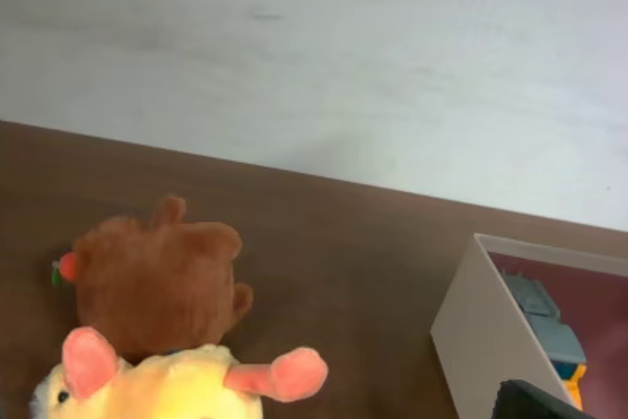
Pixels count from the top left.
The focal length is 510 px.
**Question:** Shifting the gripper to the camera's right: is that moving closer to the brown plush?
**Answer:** No

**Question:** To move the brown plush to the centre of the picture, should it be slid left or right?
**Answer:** Right

